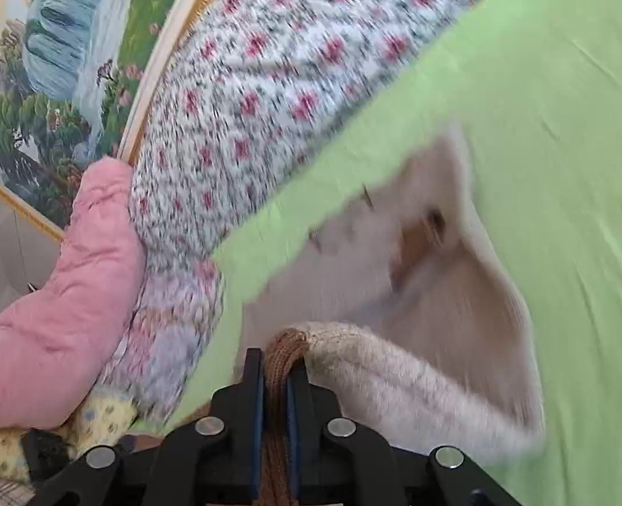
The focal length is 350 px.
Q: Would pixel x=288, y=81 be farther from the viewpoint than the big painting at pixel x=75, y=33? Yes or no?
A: no
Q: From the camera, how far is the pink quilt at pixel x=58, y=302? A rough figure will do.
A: Roughly 78 centimetres from the viewpoint.
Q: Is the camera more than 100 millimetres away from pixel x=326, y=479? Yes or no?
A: no
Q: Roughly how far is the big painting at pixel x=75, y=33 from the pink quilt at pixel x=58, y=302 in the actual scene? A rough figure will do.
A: It's about 81 centimetres.
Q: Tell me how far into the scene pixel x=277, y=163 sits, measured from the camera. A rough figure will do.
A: Depth: 67 centimetres.
